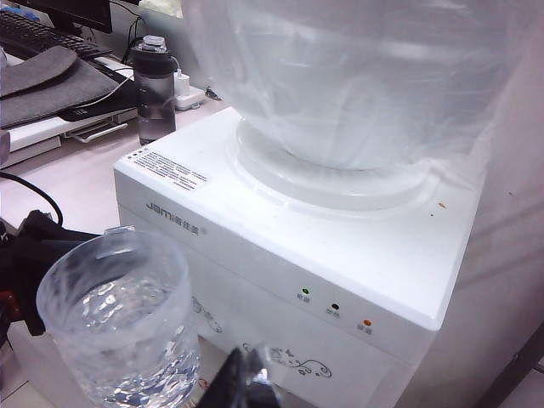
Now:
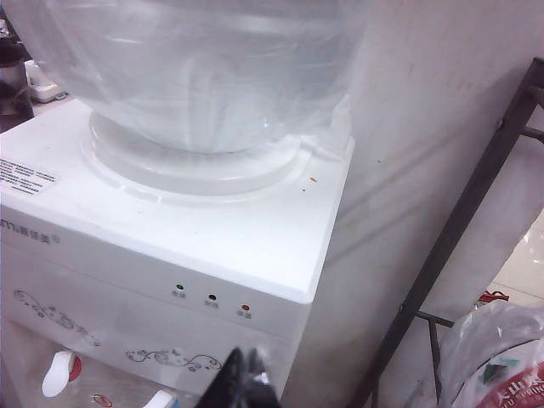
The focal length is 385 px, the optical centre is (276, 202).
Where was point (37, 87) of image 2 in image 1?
[178, 97]
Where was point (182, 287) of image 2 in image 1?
[307, 292]
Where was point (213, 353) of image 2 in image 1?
[325, 361]
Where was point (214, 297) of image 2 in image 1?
[337, 307]
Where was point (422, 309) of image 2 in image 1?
[541, 362]
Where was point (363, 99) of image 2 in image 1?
[501, 127]
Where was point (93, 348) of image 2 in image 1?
[215, 334]
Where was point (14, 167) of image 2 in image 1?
[175, 165]
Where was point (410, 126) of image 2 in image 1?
out of view
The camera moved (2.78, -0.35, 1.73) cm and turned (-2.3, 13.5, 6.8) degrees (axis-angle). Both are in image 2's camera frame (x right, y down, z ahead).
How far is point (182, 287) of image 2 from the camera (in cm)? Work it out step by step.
Same point in image 1: (307, 292)
Lens distortion: small
Without the rotation = (307, 292) rotated by (2.3, -13.5, -6.8) degrees = (226, 277)
Shift in x = 226 - 182 = 44 px
Pixels from centre = 226 - 276 = -50 px
Depth = (focal length × move right - pixels from centre × move ahead) / shift = (385 × 2.78 - (-50) × 1.73) / 44 = (1070.3 - (-86.5)) / 44 = 1156.8 / 44 = 26.3 cm
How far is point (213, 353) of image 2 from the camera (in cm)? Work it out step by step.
Same point in image 1: (325, 361)
Lens distortion: small
Without the rotation = (325, 361) rotated by (2.3, -13.5, -6.8) degrees = (251, 341)
Shift in x = 251 - 213 = 38 px
Pixels from centre = 251 - 276 = -25 px
Depth = (focal length × move right - pixels from centre × move ahead) / shift = (385 × 2.78 - (-25) × 1.73) / 38 = (1070.3 - (-43.25)) / 38 = 1113.55 / 38 = 29.3 cm
